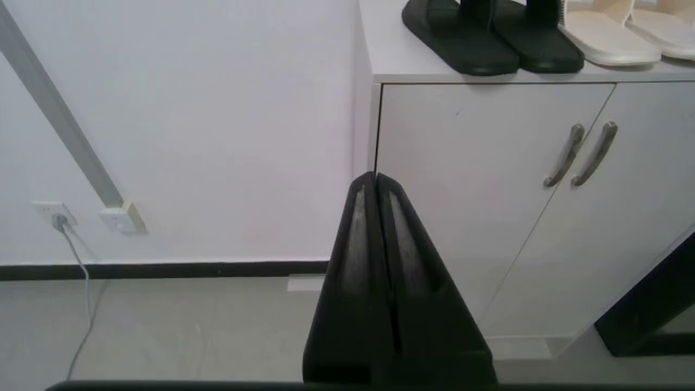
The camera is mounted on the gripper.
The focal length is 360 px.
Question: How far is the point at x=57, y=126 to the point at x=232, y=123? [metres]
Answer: Roughly 0.362 meters.

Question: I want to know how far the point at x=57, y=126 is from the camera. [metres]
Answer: Approximately 0.733 meters.

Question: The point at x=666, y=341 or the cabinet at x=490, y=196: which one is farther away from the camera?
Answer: The point at x=666, y=341 lies farther out.

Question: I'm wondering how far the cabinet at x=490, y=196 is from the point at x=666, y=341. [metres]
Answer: Around 0.911 meters.

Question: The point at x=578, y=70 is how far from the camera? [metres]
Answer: Somewhere near 0.383 meters.

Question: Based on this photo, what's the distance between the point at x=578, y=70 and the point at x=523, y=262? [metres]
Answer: ~0.376 meters

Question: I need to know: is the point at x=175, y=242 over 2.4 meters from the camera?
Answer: No.

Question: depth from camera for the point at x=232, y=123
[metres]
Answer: I'd estimate 0.765 meters.

